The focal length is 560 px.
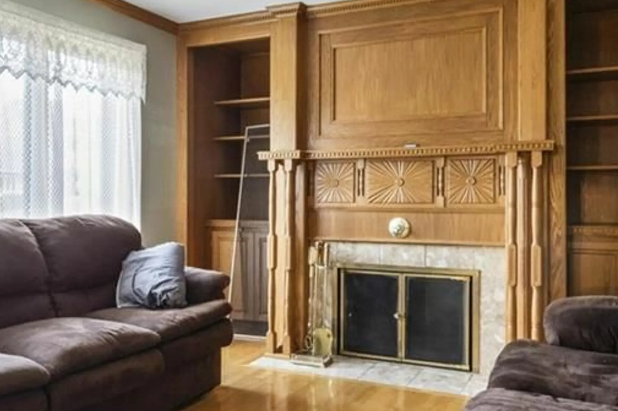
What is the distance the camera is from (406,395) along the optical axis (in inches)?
125

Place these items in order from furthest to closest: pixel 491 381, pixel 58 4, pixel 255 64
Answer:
pixel 255 64
pixel 58 4
pixel 491 381

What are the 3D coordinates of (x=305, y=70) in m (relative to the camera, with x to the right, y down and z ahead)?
(-0.02, -0.97, 4.05)

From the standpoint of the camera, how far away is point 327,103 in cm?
400

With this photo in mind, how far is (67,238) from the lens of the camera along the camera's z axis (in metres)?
3.10

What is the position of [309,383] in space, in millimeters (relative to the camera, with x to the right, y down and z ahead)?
(7, 1064, 3377)

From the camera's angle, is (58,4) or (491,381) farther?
(58,4)

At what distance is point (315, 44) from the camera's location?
13.3 feet

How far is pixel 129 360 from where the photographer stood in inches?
97.4

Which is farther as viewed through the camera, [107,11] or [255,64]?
[255,64]

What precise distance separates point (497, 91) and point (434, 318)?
59.6 inches

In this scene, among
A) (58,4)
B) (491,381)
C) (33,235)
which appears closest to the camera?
(491,381)

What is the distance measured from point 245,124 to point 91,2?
1655 millimetres

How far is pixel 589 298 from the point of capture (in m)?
2.45

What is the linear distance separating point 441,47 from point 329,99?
84 centimetres

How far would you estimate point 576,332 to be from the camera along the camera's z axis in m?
2.33

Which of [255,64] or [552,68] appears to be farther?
[255,64]

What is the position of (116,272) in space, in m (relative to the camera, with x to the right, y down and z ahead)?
(-1.11, 0.39, 3.30)

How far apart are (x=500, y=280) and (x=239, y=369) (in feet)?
5.79

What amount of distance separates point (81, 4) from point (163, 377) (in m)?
2.47

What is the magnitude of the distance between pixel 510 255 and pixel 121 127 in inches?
108

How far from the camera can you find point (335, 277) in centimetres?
401

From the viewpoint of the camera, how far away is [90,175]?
375 centimetres
